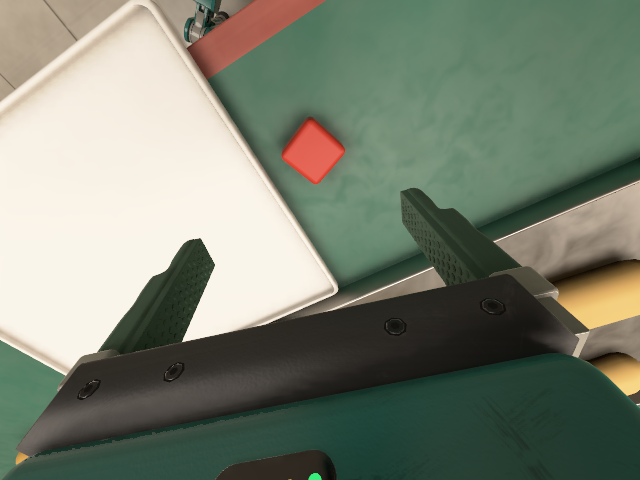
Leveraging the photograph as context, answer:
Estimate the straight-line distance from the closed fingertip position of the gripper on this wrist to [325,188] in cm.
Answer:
17.7

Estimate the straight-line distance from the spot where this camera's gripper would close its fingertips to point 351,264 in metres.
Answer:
0.238

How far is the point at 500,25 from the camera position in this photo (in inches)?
9.83

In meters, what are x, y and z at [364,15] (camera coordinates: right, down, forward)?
(0.039, -0.198, 0.239)

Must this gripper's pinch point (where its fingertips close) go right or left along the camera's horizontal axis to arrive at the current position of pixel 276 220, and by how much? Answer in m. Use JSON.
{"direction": "left", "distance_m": 0.043}

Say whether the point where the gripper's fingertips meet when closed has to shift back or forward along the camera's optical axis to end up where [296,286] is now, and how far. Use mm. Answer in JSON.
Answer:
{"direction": "forward", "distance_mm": 234}

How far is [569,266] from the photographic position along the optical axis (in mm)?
398

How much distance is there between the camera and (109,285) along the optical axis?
364 millimetres

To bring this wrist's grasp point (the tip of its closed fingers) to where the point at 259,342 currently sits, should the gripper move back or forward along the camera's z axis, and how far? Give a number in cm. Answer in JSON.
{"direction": "back", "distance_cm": 8.9}

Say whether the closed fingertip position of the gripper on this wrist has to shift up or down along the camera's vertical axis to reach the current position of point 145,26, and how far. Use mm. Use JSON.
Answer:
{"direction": "up", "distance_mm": 174}

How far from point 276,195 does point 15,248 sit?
12.79 inches

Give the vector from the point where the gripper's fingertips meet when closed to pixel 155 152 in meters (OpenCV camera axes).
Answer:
(-0.161, -0.085, 0.129)

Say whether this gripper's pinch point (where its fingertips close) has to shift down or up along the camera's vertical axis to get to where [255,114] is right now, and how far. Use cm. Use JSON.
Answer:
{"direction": "up", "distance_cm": 12.1}

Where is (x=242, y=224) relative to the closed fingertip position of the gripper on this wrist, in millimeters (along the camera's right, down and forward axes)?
(-85, -13, 178)

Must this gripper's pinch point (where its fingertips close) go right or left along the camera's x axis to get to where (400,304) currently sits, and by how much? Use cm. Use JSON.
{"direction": "right", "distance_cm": 2.8}

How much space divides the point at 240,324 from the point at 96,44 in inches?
14.06

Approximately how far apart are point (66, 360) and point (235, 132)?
0.471 m

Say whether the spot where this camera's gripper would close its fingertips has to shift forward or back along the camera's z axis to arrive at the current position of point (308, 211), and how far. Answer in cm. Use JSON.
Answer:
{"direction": "forward", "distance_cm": 18.1}

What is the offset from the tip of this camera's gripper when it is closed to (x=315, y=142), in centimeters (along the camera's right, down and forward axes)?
(0.5, -9.0, 11.3)

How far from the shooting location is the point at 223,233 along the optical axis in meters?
0.335
